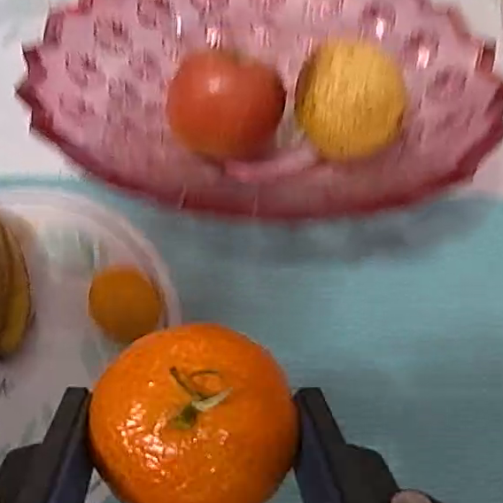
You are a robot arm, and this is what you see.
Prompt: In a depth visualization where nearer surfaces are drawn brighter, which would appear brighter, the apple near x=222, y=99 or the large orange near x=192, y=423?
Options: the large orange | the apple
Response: the large orange

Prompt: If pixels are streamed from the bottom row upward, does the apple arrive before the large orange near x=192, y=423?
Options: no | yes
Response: no

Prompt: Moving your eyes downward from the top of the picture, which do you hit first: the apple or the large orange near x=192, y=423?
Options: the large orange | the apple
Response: the apple

